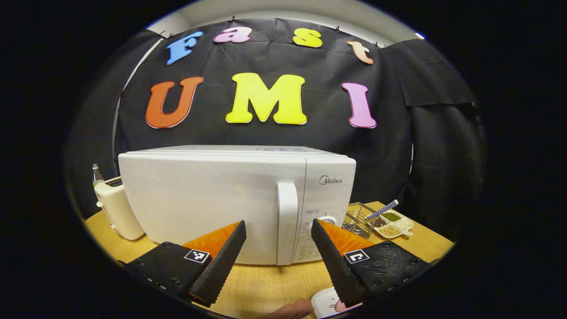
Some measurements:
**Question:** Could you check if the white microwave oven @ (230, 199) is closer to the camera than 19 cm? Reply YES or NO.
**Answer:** YES

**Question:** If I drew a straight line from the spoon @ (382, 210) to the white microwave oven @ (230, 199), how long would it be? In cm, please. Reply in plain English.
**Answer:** Straight line: 28.9 cm.

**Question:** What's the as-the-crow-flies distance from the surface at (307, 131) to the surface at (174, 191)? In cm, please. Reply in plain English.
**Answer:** Close to 50.9 cm.

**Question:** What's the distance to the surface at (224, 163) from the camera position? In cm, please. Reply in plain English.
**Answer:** Roughly 14.3 cm.

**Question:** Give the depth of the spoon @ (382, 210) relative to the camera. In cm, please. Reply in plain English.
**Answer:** About 22.5 cm from the camera.

